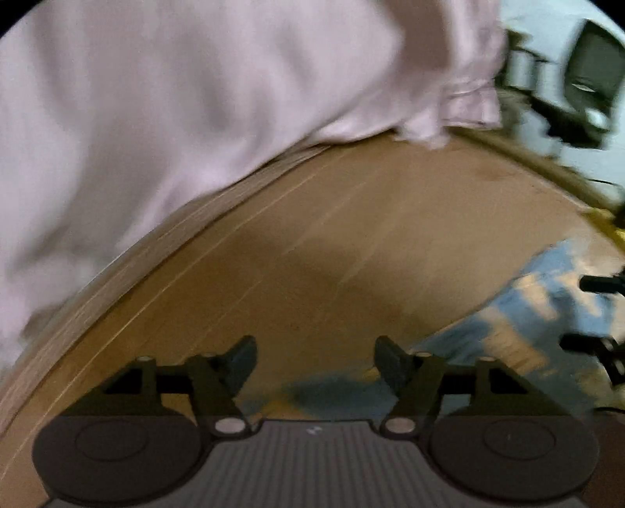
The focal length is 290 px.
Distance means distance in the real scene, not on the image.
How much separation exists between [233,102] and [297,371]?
0.946 feet

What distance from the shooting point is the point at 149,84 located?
0.19m

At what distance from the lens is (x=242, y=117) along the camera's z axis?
30.2 centimetres

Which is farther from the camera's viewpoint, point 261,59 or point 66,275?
point 261,59

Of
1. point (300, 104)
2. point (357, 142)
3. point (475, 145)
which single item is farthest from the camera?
point (475, 145)

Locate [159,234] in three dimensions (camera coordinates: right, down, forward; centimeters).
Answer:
(-16.6, -3.9, 27.4)

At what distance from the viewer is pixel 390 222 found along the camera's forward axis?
1.034ft

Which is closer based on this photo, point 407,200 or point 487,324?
point 487,324

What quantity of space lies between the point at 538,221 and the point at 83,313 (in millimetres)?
600

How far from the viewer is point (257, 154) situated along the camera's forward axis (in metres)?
0.34

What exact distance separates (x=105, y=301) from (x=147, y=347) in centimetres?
7.2

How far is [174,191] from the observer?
0.999 ft

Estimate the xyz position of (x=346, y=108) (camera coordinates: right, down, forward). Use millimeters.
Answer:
(47, -247, 389)

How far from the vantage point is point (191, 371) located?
86mm

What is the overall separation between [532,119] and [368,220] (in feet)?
6.28

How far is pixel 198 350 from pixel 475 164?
532mm

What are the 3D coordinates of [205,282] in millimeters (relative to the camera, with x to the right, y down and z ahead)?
(-98, 10, 245)

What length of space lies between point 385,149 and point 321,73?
0.18 metres

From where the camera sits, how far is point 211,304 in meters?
0.23

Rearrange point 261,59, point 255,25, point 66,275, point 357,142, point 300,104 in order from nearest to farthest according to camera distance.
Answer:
point 66,275
point 255,25
point 261,59
point 300,104
point 357,142

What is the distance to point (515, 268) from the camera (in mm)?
280

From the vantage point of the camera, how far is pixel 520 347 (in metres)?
0.21

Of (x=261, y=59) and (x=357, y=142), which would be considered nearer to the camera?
(x=261, y=59)
